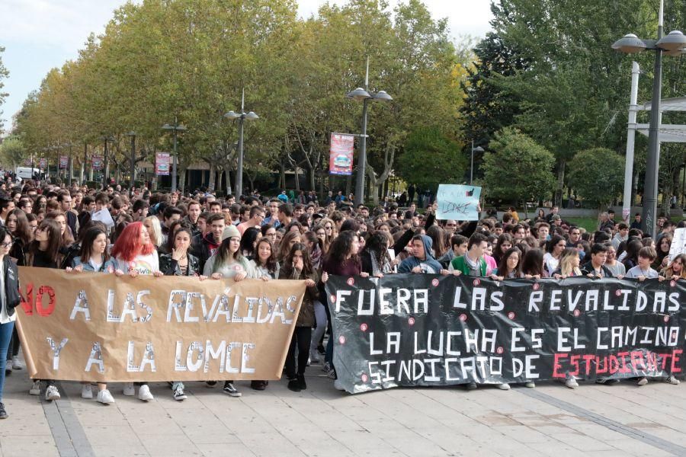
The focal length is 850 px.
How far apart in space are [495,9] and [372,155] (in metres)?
12.4

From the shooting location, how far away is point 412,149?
49.5 m

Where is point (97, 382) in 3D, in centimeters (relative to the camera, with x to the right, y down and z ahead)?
(-222, 140, 771)

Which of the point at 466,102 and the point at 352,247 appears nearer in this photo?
the point at 352,247

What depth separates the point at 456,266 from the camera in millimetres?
9695

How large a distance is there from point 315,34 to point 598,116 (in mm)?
20699

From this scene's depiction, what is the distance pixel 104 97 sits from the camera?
54594 mm

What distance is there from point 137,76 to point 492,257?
4193 centimetres

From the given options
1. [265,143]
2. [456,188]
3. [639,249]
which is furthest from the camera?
[265,143]

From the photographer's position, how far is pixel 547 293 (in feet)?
31.1

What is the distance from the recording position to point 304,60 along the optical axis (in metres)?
49.6

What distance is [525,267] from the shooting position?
9664 mm

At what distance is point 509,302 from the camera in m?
9.33

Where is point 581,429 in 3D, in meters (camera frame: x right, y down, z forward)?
(2.17, 1.84, 7.76)

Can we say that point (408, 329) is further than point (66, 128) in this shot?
No

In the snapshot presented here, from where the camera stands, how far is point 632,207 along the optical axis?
43812 millimetres

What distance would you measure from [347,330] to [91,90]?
2080 inches

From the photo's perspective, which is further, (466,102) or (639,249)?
(466,102)

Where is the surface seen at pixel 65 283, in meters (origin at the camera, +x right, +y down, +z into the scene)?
(-2.54, 0.51, 7.79)

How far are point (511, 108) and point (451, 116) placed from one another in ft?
12.9

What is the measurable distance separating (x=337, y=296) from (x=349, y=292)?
0.14m

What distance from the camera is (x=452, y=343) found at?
9055mm

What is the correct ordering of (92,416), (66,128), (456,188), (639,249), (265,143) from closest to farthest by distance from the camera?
(92,416) < (639,249) < (456,188) < (265,143) < (66,128)
